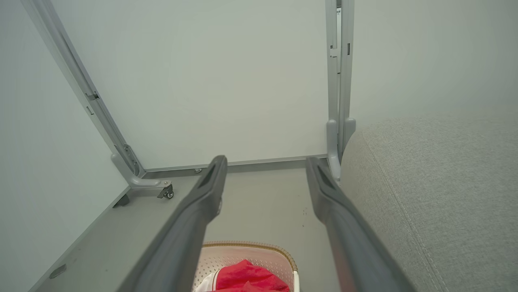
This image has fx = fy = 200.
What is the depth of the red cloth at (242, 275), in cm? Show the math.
Real span: about 14.9 cm
Opposite edges: (217, 275), (275, 275)
Span in pixels = 275 - 217 = 58 px
Distance from the camera = focal length * real span / span in pixels = 200 * 14.9 / 58 = 51.4 cm
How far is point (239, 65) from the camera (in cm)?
71.5
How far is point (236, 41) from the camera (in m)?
0.677
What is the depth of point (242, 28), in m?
0.656
